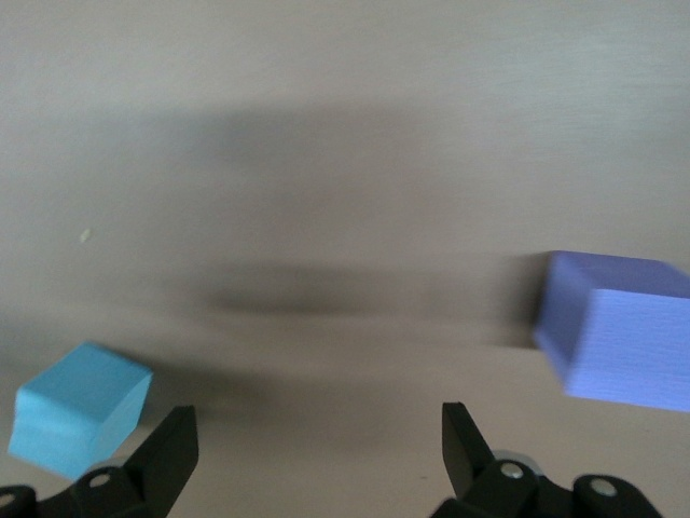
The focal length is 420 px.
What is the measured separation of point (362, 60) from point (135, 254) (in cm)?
20.0

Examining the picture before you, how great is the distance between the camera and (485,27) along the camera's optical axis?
0.217 meters

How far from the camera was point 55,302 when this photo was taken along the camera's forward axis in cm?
31.5

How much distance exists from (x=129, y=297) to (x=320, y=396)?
0.519 ft

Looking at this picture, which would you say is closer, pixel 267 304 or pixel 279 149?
pixel 279 149

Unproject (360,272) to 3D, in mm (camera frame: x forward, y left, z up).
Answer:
(273, -8, -8)

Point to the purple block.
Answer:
(615, 329)

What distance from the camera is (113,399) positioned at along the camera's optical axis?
28.7 centimetres

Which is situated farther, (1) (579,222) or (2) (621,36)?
(1) (579,222)

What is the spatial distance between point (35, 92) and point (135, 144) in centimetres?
7.1

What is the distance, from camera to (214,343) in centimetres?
30.8

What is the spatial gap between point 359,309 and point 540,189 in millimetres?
134

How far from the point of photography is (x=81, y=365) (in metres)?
0.301

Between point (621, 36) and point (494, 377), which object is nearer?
point (621, 36)

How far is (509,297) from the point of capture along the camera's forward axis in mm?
262

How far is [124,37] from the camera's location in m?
0.245

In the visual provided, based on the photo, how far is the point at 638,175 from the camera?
0.230m

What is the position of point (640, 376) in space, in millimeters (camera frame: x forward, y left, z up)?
(203, -144, -57)
